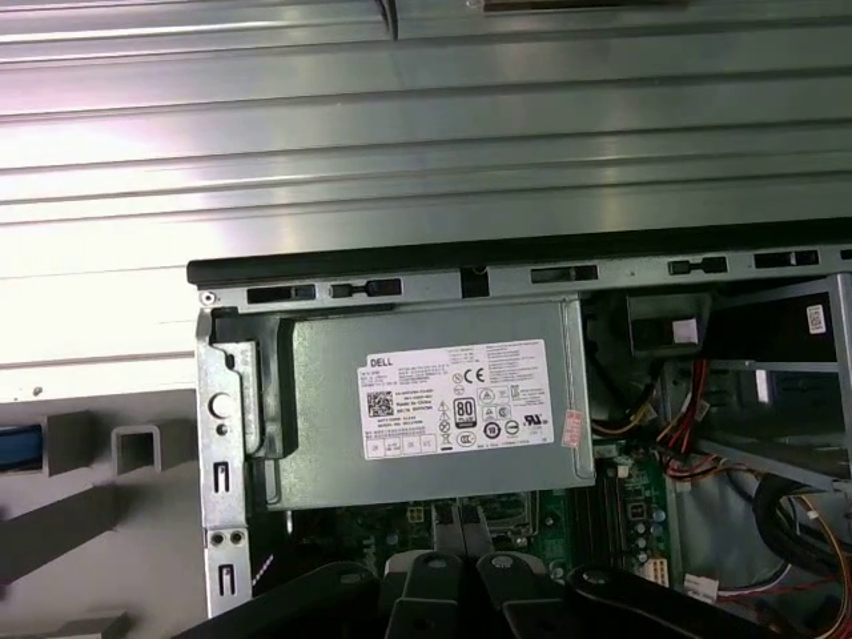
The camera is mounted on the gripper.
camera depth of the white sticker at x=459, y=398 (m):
0.215
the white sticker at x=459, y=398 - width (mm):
42
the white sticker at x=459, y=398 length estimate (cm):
7.7
